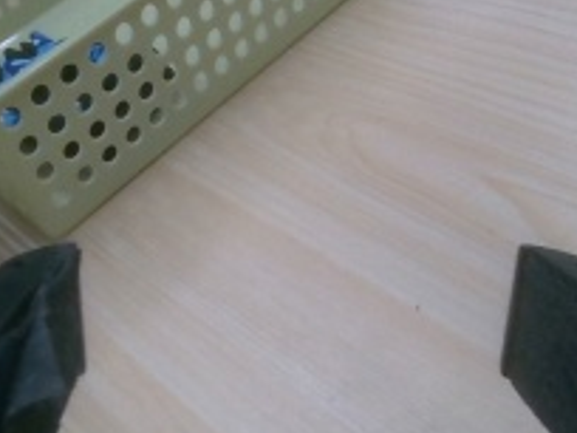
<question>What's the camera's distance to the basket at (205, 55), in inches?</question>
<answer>11.7 in.</answer>
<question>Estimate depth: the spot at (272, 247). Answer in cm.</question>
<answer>25.9 cm.</answer>
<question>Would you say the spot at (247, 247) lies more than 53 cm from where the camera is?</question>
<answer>No.</answer>
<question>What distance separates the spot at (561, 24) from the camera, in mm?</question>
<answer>321 mm.</answer>
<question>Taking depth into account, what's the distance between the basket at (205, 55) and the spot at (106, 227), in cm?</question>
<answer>9.6 cm.</answer>
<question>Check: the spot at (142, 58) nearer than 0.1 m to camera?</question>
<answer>No.</answer>
